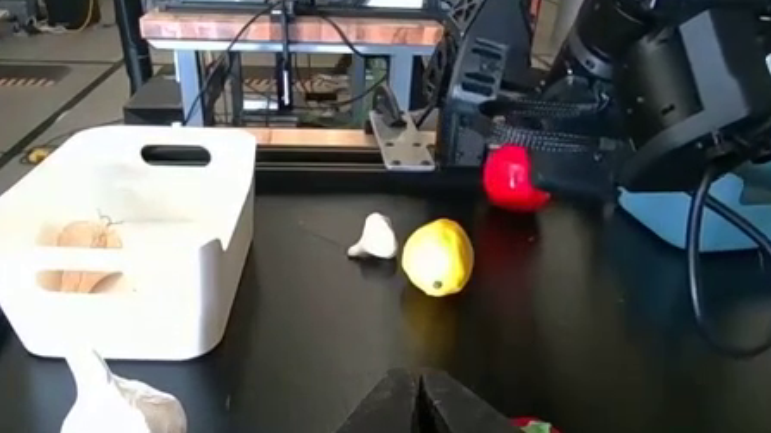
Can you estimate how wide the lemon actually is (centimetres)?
The true width of the lemon is 5.2 cm.
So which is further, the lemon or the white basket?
Ranking the lemon and the white basket by depth, the farther comes out as the white basket.
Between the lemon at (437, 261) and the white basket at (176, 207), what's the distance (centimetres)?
Straight-line distance, the lemon at (437, 261) to the white basket at (176, 207): 23.1 cm.
